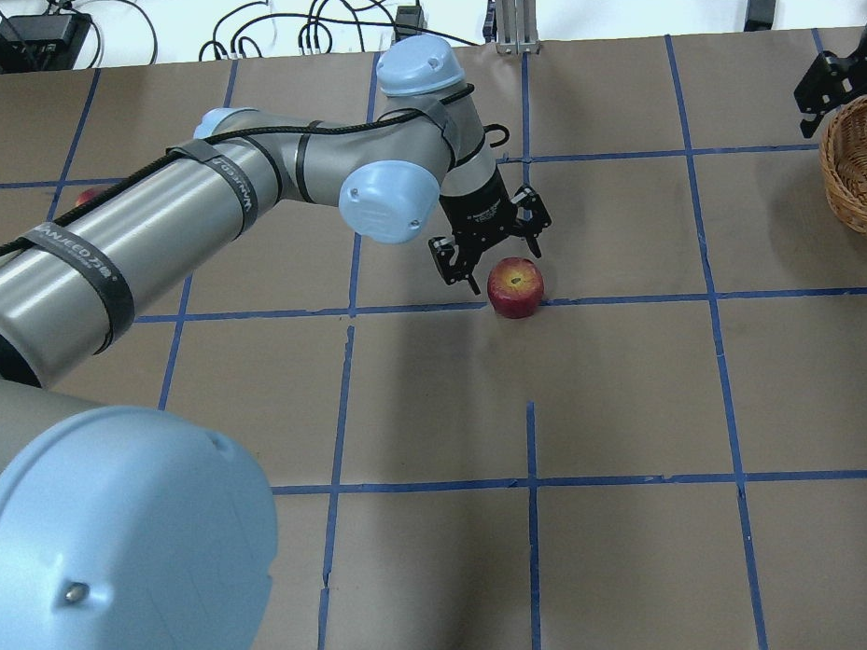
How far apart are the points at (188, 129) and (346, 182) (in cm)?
65.0
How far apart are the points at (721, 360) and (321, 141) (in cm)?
55.3
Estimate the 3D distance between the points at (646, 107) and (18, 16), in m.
1.210
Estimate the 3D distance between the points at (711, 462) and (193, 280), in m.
0.747
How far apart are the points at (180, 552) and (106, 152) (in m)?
1.011
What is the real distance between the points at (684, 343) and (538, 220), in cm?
25.1
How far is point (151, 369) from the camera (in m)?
0.875
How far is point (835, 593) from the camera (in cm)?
72.0
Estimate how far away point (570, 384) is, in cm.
83.3
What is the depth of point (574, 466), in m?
0.794
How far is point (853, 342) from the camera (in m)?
0.835
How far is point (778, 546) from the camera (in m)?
0.743
